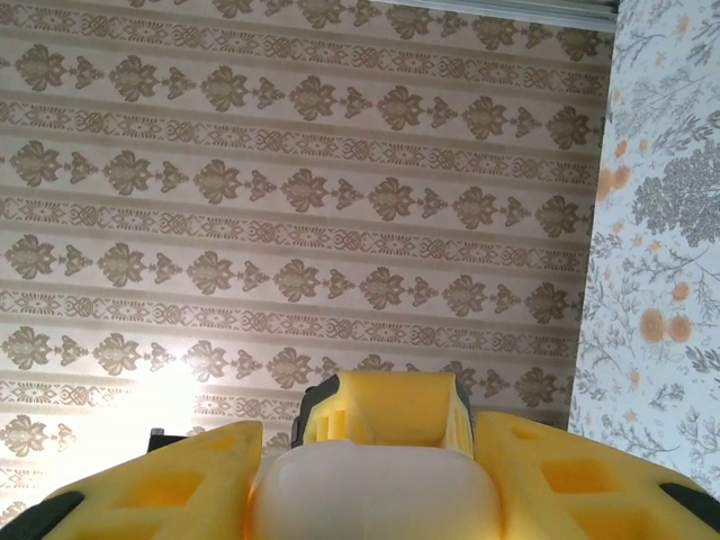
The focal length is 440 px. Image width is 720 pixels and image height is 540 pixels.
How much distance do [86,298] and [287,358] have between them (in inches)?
12.89

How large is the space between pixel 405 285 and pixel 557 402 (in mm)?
324

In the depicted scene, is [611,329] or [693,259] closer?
[693,259]

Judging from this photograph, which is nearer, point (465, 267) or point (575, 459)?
point (575, 459)

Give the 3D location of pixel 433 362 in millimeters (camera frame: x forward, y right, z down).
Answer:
(715, 115, 152)

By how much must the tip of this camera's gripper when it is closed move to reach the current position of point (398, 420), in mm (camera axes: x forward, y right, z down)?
(20, 8, 3)

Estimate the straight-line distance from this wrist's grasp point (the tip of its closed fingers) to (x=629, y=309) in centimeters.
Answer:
55.4

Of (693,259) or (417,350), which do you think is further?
(417,350)

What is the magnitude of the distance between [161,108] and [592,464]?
2.431 feet

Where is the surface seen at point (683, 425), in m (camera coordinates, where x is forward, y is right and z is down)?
(0.440, 0.324, 0.158)

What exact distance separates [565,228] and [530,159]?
4.98 inches

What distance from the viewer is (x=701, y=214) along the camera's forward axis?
1.450 feet

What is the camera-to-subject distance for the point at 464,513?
69 millimetres

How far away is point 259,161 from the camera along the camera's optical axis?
67.9 cm

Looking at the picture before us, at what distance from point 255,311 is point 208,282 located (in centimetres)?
8.6

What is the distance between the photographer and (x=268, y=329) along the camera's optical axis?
0.699m

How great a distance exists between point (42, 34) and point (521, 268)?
32.10 inches

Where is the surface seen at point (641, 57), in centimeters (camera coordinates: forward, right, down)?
(55.7, 35.7, -27.2)

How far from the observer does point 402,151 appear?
690 mm

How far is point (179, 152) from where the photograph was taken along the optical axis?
2.202ft

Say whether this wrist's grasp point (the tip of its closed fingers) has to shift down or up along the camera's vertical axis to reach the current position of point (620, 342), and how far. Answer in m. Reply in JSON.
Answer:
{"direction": "down", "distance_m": 0.056}

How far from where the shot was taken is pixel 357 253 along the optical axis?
2.289 feet

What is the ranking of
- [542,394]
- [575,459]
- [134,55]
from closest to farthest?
1. [575,459]
2. [134,55]
3. [542,394]

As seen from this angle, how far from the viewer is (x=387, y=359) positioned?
0.712 m

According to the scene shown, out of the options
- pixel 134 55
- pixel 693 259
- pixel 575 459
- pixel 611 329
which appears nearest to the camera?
pixel 575 459

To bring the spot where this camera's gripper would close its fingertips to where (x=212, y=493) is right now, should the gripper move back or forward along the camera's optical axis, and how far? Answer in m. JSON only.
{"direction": "back", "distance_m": 0.029}

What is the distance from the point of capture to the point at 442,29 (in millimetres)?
678
